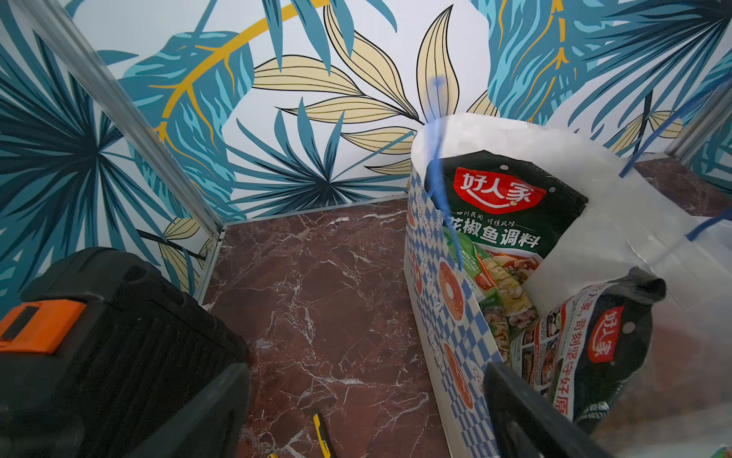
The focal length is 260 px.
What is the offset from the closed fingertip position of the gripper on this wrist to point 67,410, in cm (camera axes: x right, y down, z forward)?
(-20.9, 6.9, 8.4)

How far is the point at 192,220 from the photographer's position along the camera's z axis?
24.16 inches

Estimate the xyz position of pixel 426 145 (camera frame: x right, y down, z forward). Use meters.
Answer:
(0.075, -0.095, 0.317)

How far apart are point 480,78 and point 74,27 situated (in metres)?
0.656

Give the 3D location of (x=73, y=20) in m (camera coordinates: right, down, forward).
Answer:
(-0.422, -0.282, 0.371)

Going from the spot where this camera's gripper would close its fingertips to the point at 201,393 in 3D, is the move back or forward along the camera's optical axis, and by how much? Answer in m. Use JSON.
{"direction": "back", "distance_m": 0.018}

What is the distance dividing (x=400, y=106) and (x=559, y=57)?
1.004ft

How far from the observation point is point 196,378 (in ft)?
0.991

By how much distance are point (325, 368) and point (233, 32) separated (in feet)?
1.705

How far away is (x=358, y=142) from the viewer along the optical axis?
558mm

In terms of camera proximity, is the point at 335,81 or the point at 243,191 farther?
the point at 243,191

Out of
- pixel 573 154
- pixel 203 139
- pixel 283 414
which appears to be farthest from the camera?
pixel 203 139

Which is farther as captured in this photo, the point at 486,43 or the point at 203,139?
the point at 203,139

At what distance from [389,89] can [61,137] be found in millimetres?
510

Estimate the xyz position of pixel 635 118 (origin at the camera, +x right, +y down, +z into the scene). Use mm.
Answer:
(622, -237, 589)

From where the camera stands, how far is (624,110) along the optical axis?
572 millimetres

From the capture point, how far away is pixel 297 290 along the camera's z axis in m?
0.507

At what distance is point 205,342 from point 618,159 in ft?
1.622

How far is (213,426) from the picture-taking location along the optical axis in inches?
2.95

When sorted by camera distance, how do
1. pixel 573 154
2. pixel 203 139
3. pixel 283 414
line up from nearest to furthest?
1. pixel 573 154
2. pixel 283 414
3. pixel 203 139

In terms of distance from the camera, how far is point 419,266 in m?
0.303

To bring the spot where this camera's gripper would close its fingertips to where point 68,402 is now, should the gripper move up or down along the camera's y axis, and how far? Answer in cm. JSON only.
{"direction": "down", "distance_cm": 6.4}

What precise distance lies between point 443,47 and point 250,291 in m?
0.560

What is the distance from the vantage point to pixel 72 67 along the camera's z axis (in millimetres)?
383

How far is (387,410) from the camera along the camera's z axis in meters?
0.370

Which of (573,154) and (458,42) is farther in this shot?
(458,42)

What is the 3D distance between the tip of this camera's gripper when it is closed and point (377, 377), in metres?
0.346
